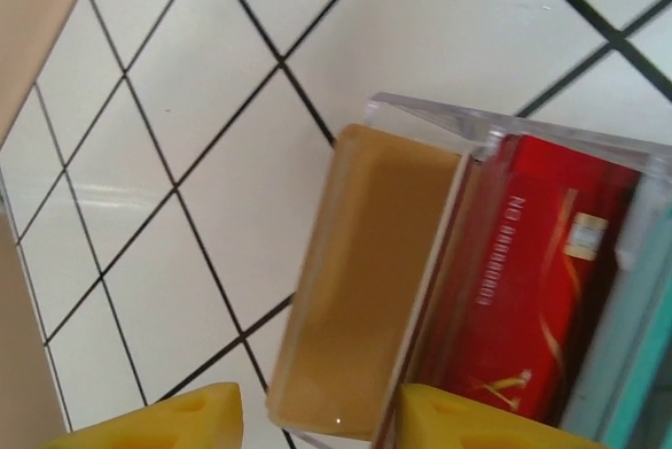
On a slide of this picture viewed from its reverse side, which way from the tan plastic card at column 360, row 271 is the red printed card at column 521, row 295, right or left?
left
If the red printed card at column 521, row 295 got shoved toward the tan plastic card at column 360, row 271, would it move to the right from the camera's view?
no
